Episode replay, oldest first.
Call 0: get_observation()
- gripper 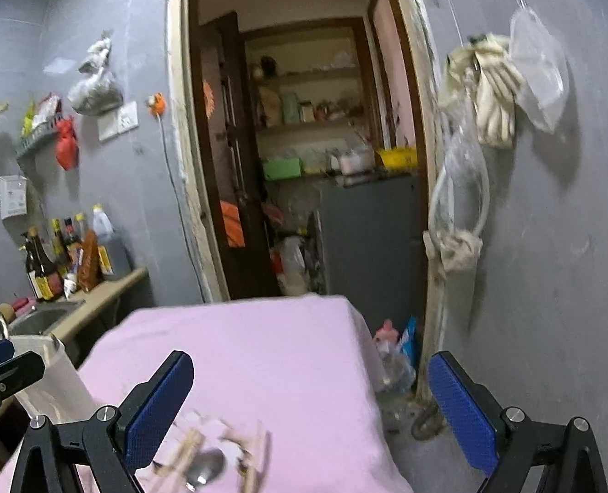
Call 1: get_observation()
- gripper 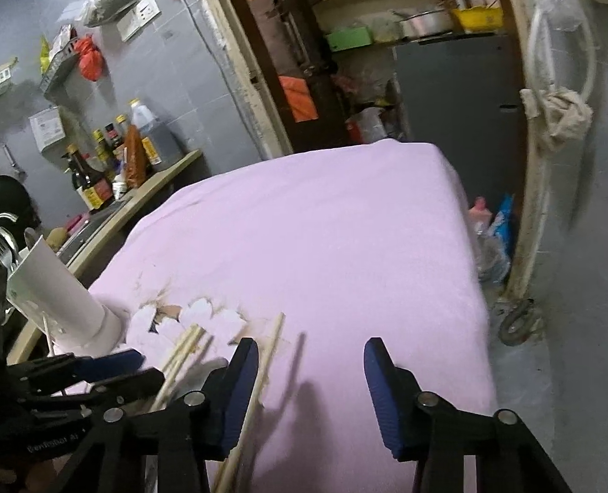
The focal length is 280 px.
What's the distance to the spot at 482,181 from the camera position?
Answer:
941 millimeters
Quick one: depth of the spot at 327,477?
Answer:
96 millimeters
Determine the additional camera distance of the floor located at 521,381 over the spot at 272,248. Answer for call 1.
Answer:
358 millimeters
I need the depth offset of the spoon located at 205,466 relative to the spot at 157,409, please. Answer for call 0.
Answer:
128 millimeters
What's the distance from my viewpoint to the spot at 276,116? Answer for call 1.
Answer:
725 millimeters
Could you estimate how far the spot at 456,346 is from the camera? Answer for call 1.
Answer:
130 millimeters
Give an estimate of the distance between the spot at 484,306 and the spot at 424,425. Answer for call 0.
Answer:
536 millimeters
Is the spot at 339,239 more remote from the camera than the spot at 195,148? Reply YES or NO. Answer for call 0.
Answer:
YES
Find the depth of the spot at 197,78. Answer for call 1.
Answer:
639 millimeters
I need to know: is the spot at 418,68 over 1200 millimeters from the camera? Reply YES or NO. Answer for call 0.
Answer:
NO
